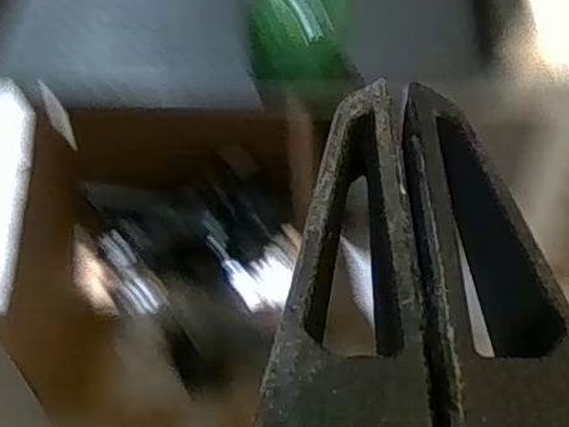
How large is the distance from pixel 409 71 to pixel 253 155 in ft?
2.958

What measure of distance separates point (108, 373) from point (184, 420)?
0.147 metres

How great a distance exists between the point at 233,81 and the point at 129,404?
0.881 meters

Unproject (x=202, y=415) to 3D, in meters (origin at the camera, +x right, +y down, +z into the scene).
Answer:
(-0.127, 0.314, 1.335)

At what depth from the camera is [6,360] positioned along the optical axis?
1.421 meters

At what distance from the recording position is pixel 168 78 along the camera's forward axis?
0.586 meters

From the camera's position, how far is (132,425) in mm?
1355

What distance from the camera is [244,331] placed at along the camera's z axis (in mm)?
1130

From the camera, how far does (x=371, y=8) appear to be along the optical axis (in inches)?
24.83

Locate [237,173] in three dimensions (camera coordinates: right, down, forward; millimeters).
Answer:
(-83, -76, 1485)

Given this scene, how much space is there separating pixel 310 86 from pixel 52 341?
2.651 feet

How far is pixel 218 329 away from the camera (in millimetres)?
1135

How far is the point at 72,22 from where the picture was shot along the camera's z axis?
2.083 feet

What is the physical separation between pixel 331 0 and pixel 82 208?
40.24 inches

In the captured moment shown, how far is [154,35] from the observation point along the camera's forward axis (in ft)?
2.027

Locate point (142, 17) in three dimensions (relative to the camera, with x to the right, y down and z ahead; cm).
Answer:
(-11.0, -15.4, 63.5)

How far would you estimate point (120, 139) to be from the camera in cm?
143.0

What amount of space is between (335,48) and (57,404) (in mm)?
871
